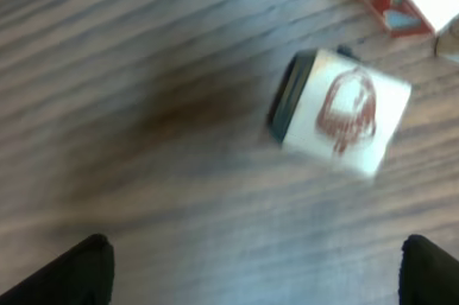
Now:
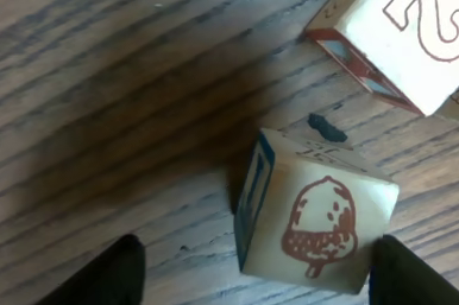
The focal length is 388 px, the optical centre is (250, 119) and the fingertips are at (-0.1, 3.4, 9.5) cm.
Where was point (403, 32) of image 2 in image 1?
out of view
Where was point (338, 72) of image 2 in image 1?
[364, 13]
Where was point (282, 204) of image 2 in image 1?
[320, 86]
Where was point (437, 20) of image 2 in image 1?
out of view
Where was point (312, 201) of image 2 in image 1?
[344, 86]
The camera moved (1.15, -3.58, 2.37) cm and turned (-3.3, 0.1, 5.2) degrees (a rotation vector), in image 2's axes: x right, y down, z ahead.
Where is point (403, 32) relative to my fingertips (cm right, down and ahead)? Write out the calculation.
In image 1: out of view, so can't triangulate
Depth by eye ≈ 8.0 cm
Right of the camera = (x − centre x) × depth ÷ focal length = (403 − 250) × 8.0 ÷ 388 = 3.2 cm
Down from the camera = (y − centre y) × depth ÷ focal length = (32 − 119) × 8.0 ÷ 388 = -1.8 cm
From the fingertips = (right, down, depth) − fingertips = (3.2, -1.8, 8.0) − (-0.1, 3.4, 9.5) = (3.3, -5.2, -1.5) cm
Is that point where the fingertips would close? no
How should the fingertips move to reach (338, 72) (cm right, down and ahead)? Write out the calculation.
In image 1: (364, 13)
Lens distortion: small
Corrected for the turn = (364, 13) rotated by (3.3, -0.1, -5.2) degrees = (354, -21)
Disparity in y = -21 − 72 = -93 px
Pixels from centre = -21 − 119 = -140 px
Depth = (focal length × move down − pixels from centre × move ahead) ÷ disparity = (388 × (-3.58) − (-140) × 2.37) ÷ (-93) = (-1389.04 − (-331.8)) ÷ (-93) = -1057.24 ÷ (-93) = 11.4 cm
Right of the camera = (x − centre x) × depth ÷ focal length = (338 − 250) × 11.4 ÷ 388 = 2.6 cm
Down from the camera = (y − centre y) × depth ÷ focal length = (72 − 119) × 11.4 ÷ 388 = -1.4 cm
From the fingertips = (right, down, depth) − fingertips = (2.6, -1.4, 11.4) − (-0.1, 3.4, 9.5) = (2.7, -4.8, 1.9) cm
Is that point where the fingertips would close? no
